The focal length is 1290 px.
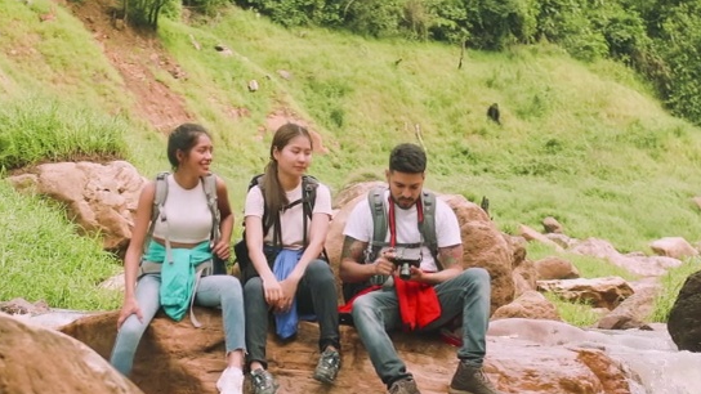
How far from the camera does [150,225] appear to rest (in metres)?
7.81

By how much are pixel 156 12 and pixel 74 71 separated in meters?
5.74

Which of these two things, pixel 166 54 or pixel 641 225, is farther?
pixel 166 54

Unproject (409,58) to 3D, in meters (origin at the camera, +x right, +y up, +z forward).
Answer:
(1.94, 4.53, 42.87)

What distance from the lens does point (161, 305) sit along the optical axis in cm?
779

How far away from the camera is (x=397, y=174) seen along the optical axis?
26.2 feet

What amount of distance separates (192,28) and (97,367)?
34.5 m

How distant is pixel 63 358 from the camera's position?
17.5 ft

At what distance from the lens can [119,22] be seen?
35532mm

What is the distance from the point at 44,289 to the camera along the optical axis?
43.6 feet

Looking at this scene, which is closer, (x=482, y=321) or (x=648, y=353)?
(x=482, y=321)

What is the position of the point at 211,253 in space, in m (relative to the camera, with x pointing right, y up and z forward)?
(-0.84, -0.34, 7.90)

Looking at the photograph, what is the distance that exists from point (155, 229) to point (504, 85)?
36416mm

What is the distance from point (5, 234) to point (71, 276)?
0.87 meters

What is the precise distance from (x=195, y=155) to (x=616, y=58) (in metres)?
44.9

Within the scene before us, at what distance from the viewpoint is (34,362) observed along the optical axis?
5064mm

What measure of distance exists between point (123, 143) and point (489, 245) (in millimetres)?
7917

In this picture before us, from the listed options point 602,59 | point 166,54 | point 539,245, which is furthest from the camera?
point 602,59

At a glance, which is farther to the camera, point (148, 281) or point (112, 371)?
point (148, 281)

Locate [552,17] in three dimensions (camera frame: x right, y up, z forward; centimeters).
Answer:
(769, 681, 4952)

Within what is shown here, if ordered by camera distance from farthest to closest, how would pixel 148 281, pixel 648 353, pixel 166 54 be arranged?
pixel 166 54
pixel 648 353
pixel 148 281

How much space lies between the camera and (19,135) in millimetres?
17656

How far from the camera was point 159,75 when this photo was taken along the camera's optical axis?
34099 millimetres
